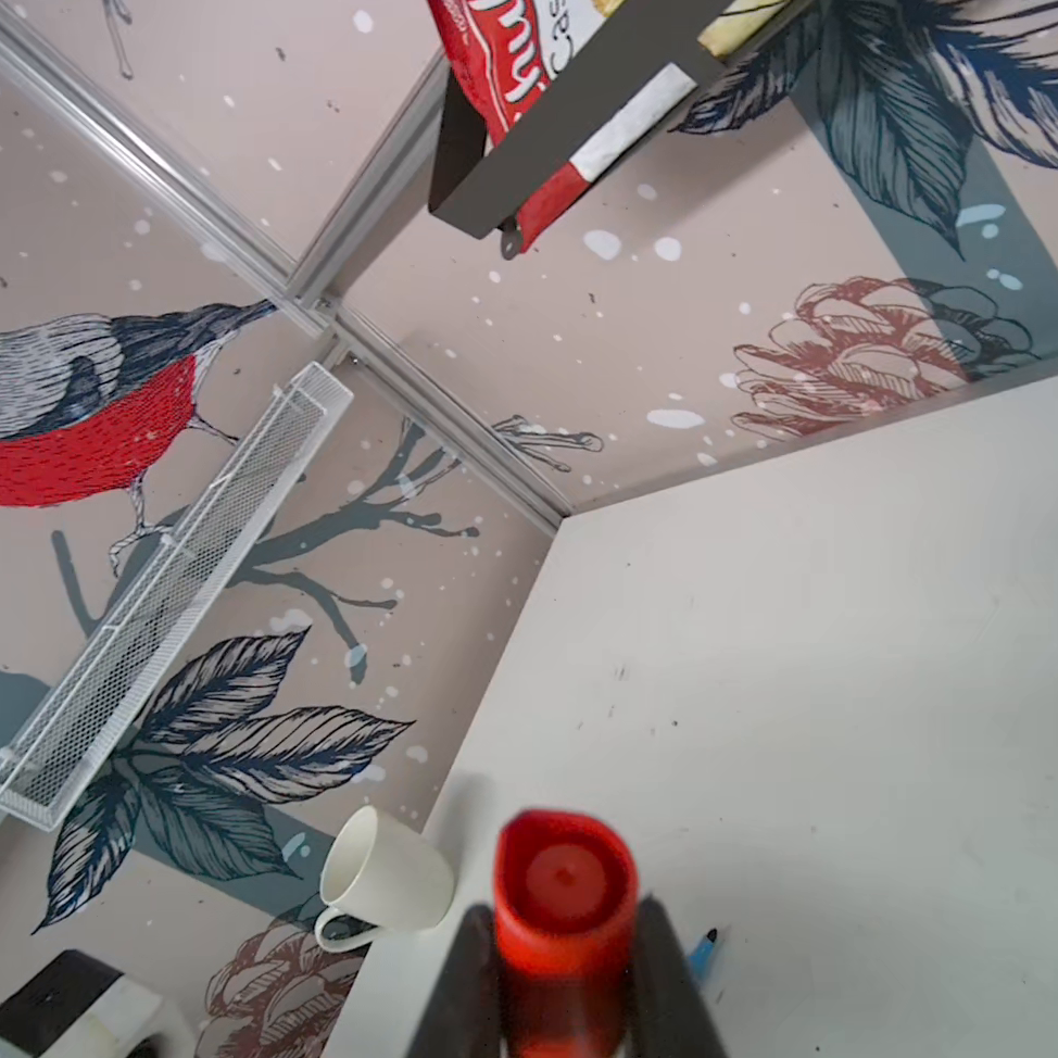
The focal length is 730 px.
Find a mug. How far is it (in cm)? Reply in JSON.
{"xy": [389, 880], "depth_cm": 64.3}
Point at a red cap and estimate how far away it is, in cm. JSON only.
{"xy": [563, 863], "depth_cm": 7.4}
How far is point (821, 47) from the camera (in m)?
0.47
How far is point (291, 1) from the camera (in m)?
0.58
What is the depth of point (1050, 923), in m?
0.34
